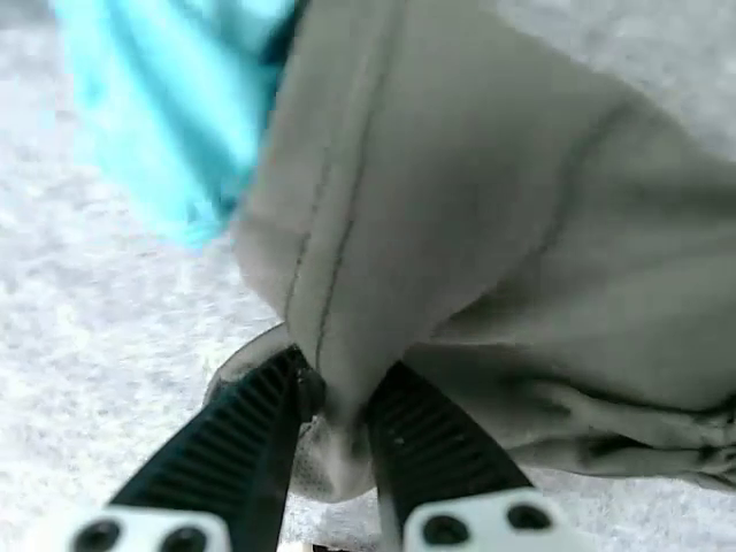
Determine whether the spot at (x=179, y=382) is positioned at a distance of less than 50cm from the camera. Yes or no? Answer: yes
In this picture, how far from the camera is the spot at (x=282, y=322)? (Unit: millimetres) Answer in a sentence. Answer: The camera sees the spot at (x=282, y=322) at a depth of 182mm.
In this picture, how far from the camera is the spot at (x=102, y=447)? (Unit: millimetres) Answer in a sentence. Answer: From the viewpoint of this photo, the spot at (x=102, y=447) is 228mm away.
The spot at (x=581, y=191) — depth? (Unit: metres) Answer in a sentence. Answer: The spot at (x=581, y=191) appears at a camera distance of 0.144m.
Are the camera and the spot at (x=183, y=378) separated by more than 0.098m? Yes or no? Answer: yes
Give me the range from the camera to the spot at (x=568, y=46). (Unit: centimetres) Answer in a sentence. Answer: Along the camera's viewing axis, the spot at (x=568, y=46) is 13.0cm out.
